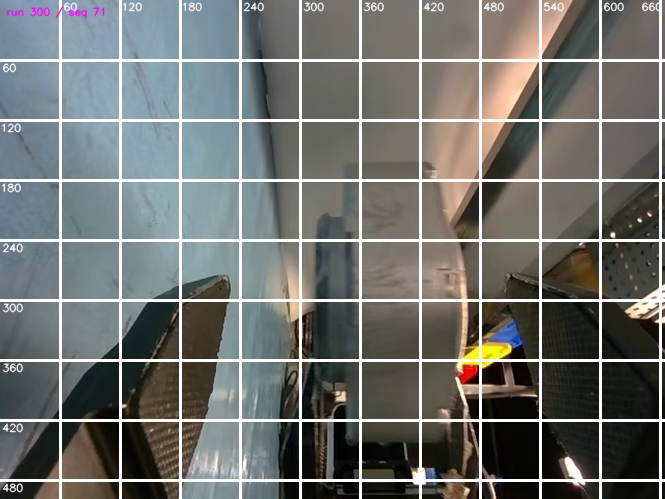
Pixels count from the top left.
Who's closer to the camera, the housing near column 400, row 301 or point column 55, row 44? the housing near column 400, row 301
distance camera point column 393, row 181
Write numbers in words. eleven centimetres
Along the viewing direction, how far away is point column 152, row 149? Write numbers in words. twenty-one centimetres
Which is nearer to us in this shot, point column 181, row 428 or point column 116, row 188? point column 181, row 428
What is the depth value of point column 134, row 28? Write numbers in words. nineteen centimetres
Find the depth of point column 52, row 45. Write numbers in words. thirteen centimetres
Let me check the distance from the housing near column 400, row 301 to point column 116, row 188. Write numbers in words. fourteen centimetres
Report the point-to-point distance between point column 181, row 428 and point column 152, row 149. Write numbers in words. eighteen centimetres
